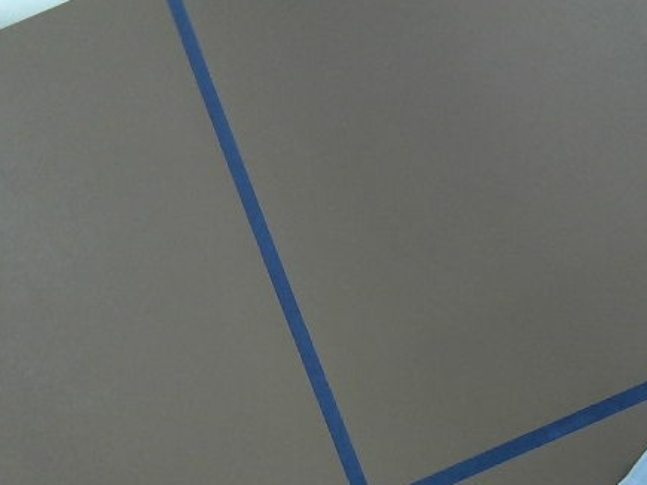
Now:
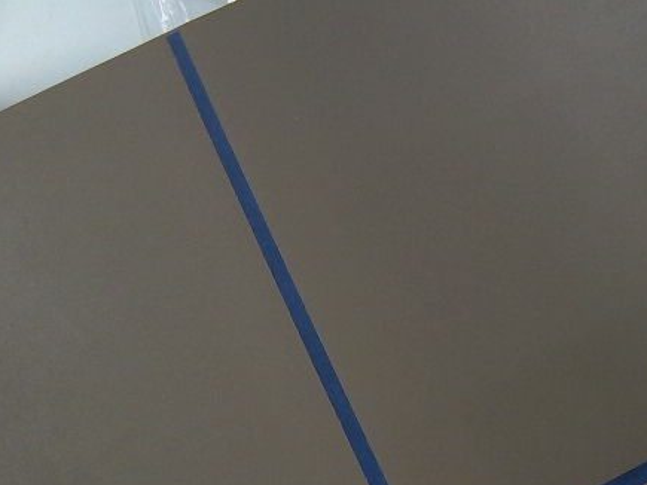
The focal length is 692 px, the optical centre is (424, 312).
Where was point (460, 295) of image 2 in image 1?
[421, 241]
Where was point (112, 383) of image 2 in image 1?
[86, 304]
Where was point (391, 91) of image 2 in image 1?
[370, 38]
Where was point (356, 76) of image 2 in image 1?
[337, 21]
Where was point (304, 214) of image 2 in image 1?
[278, 154]
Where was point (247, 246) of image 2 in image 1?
[222, 181]
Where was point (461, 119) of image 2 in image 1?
[436, 71]
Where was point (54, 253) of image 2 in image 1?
[36, 177]
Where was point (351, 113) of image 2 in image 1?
[330, 58]
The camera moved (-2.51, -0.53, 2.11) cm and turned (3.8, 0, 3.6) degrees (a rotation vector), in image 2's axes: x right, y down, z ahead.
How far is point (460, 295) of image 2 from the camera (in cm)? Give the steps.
In image 1: (421, 241)
Lens distortion: small
Corrected for the turn = (421, 241) rotated by (-3.8, 0, -3.6) degrees = (418, 287)
Shift in x = 418 - 460 = -42 px
Pixels from centre = 418 - 424 = -6 px
Depth = (focal length · move right - pixels from centre · move ahead) / shift = (692 · (-2.51) - (-6) · 2.11) / (-42) = (-1736.92 - (-12.66)) / (-42) = -1724.26 / (-42) = 41.1 cm
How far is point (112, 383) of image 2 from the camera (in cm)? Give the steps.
In image 1: (86, 304)
Lens distortion: small
Corrected for the turn = (86, 304) rotated by (-3.8, 0, -3.6) degrees = (87, 371)
Shift in x = 87 - 112 = -25 px
Pixels from centre = 87 - 424 = -337 px
Depth = (focal length · move right - pixels from centre · move ahead) / shift = (692 · (-2.51) - (-337) · 2.11) / (-25) = (-1736.92 - (-711.07)) / (-25) = -1025.85 / (-25) = 41.0 cm
